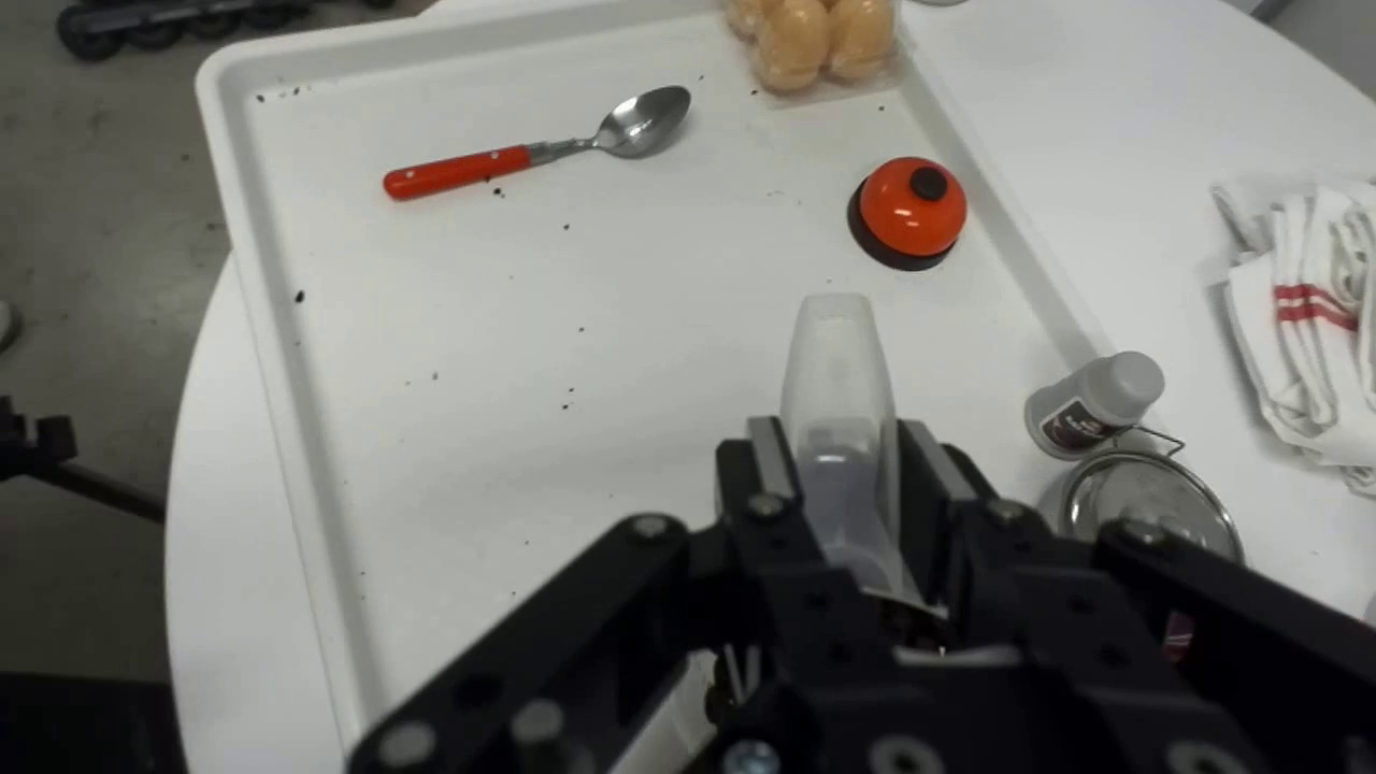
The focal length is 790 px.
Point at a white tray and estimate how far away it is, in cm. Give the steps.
Position in the image: (518, 363)
Edge pixels: (269, 399), (1030, 231)
Span in the image = √((1030 − 269)² + (399 − 231)²) = 779 px
Physical span ≈ 44.7 cm
Depth = focal length × physical span / span in the image = 790 × 44.7 / 779 = 45.3 cm
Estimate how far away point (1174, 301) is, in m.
0.520
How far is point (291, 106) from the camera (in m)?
0.475
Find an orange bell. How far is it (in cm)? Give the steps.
Position in the image: (905, 213)
Edge pixels: (877, 259), (939, 166)
Span in the image = √((939 − 877)² + (259 − 166)²) = 112 px
Physical span ≈ 6.4 cm
Depth = focal length × physical span / span in the image = 790 × 6.4 / 112 = 45.1 cm
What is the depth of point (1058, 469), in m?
0.451
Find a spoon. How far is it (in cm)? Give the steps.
Position in the image: (642, 119)
Edge pixels: (401, 199), (686, 111)
Span in the image = √((686 − 401)² + (199 − 111)²) = 298 px
Physical span ≈ 17.7 cm
Depth = focal length × physical span / span in the image = 790 × 17.7 / 298 = 46.9 cm
